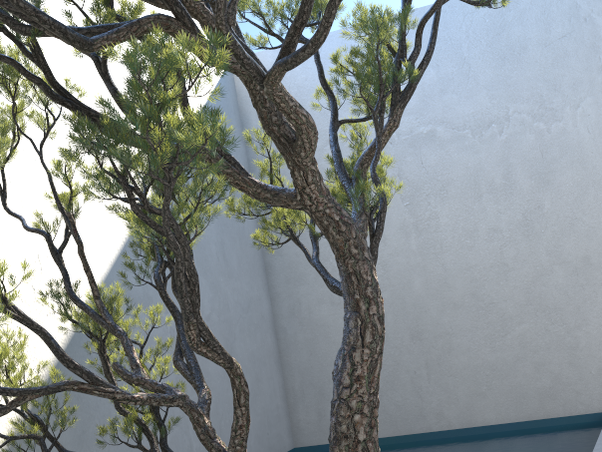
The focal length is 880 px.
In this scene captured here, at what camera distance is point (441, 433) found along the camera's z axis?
567 centimetres

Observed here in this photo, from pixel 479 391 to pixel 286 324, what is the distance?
55.8 inches

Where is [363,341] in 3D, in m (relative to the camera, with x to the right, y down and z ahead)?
(0.20, 0.36, 2.77)

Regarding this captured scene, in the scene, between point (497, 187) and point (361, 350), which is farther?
point (497, 187)

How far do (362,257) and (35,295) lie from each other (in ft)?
6.07

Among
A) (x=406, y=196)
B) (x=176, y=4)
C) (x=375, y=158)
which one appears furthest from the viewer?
(x=406, y=196)

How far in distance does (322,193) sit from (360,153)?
0.76 meters

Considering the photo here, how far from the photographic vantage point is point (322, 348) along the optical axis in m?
6.02

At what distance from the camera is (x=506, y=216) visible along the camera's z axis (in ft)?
18.1

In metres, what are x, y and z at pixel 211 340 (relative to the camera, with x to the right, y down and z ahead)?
(-0.27, 0.35, 2.73)

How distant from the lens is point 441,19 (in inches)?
225

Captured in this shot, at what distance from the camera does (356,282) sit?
2.84 m

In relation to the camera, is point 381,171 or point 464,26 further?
point 464,26

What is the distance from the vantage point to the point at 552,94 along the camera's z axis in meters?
5.41

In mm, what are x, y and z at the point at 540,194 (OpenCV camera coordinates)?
(1505, -201, 5433)

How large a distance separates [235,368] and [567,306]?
3.12 meters

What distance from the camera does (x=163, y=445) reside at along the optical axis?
3.46 m

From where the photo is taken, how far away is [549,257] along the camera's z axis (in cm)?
540

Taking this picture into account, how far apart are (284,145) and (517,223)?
9.98ft

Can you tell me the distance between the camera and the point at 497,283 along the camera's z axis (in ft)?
18.2

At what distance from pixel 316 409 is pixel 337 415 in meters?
3.37

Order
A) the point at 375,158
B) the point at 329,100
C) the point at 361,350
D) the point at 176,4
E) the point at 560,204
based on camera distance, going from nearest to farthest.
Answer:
the point at 176,4, the point at 361,350, the point at 375,158, the point at 329,100, the point at 560,204

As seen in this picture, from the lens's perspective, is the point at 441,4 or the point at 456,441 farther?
the point at 456,441
